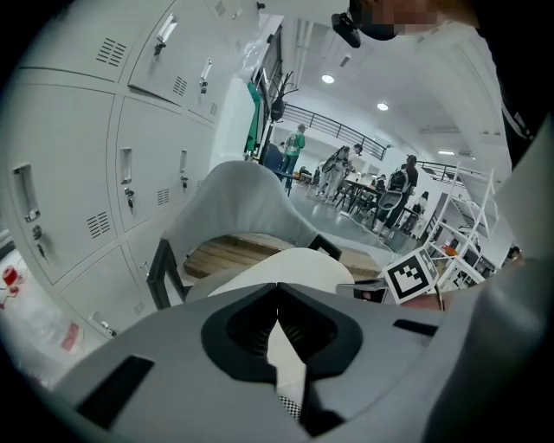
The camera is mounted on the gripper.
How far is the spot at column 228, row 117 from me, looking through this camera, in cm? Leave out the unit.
66.9
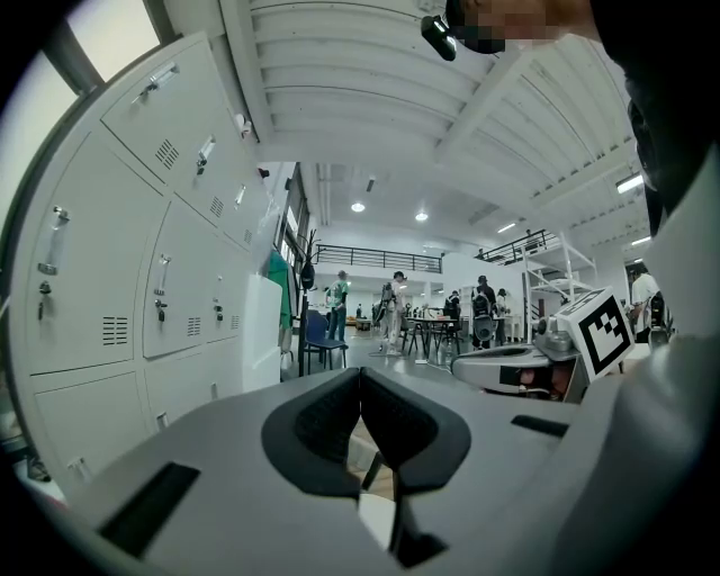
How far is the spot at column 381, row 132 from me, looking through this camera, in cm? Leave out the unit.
140.2
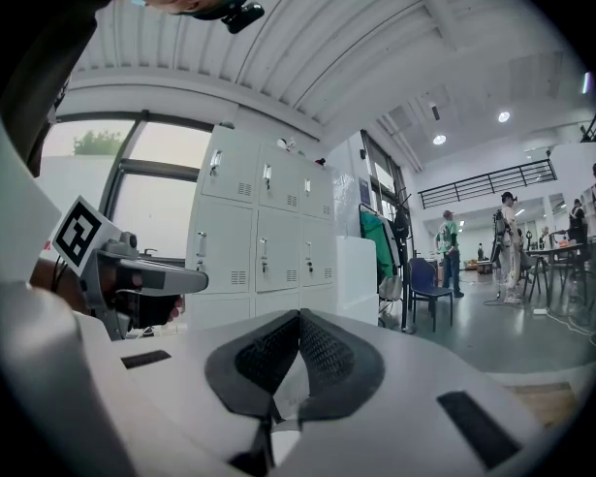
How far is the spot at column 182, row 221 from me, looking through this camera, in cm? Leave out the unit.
110.7
